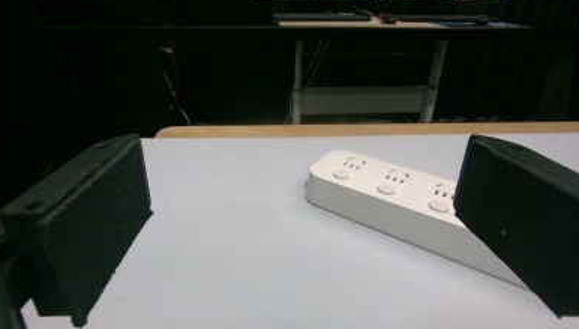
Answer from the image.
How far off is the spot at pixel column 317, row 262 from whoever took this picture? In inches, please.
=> 9.8 in
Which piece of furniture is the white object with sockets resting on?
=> Table
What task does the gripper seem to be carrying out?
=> The gripper seems to be reaching toward a white power strip, perhaps to grasp or manipulate it.
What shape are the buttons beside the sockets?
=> The buttons are round or oval.
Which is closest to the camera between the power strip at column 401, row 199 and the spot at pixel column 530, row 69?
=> the power strip at column 401, row 199
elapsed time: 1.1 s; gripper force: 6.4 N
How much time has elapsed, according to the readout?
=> 1.1 s
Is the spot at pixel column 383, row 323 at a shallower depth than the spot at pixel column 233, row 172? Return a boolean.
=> true
